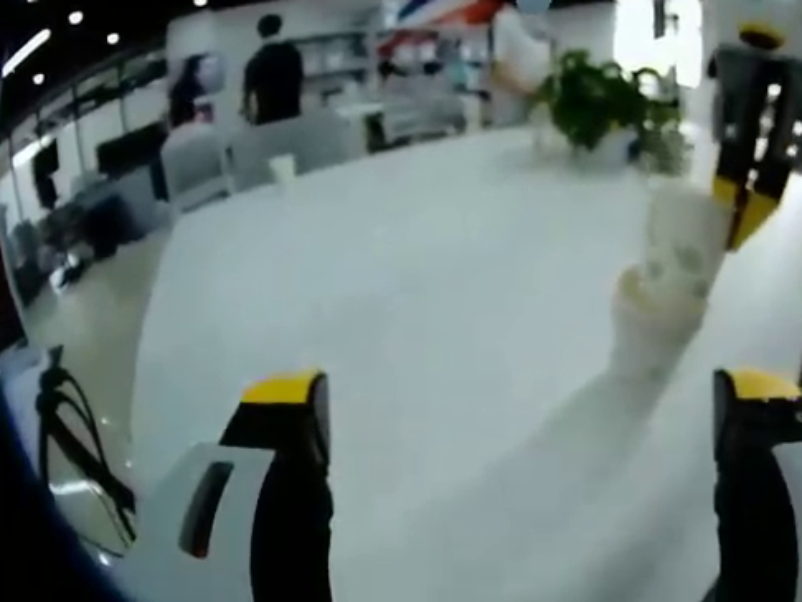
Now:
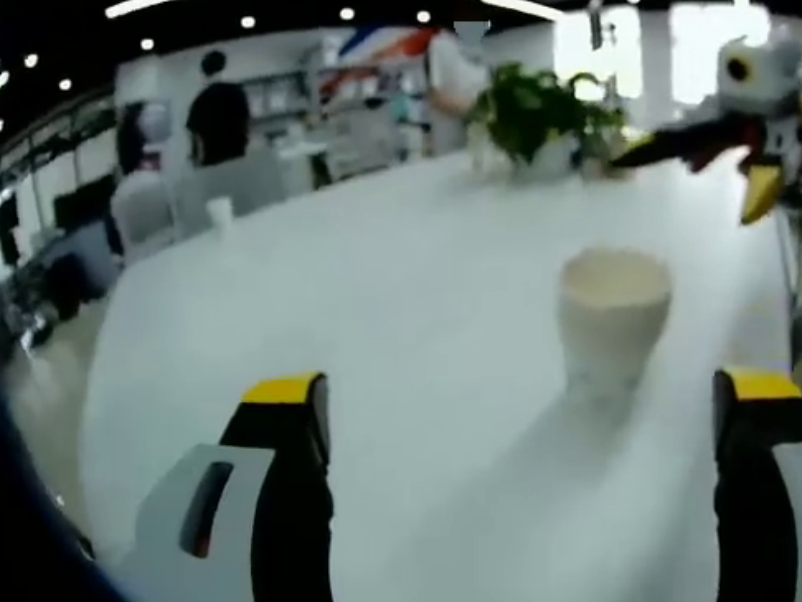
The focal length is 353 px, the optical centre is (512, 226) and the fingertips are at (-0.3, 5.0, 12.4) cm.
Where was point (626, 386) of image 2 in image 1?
[652, 377]
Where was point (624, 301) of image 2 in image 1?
[662, 293]
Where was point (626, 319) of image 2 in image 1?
[661, 310]
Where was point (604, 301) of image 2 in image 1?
[644, 292]
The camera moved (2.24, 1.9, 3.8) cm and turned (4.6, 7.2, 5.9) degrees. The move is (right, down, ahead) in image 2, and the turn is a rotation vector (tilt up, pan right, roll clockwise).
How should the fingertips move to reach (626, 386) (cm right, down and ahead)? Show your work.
Match in image 1: (652, 377)
Lens distortion: too large to triangulate
Depth by eye ≈ 23.2 cm
Right of the camera ≈ 8.4 cm
Down from the camera ≈ 11.9 cm
From the fingertips = (right, down, depth) − fingertips = (8.4, 11.9, 23.2) − (-0.3, 5.0, 12.4) = (8.7, 6.9, 10.8) cm
Between the fingers? no
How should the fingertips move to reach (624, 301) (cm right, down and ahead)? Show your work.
Match in image 1: (662, 293)
Lens distortion: too large to triangulate
Depth by eye ≈ 18.9 cm
Right of the camera ≈ 6.3 cm
Down from the camera ≈ 4.2 cm
From the fingertips = (right, down, depth) − fingertips = (6.3, 4.2, 18.9) − (-0.3, 5.0, 12.4) = (6.6, -0.8, 6.5) cm
Between the fingers? no
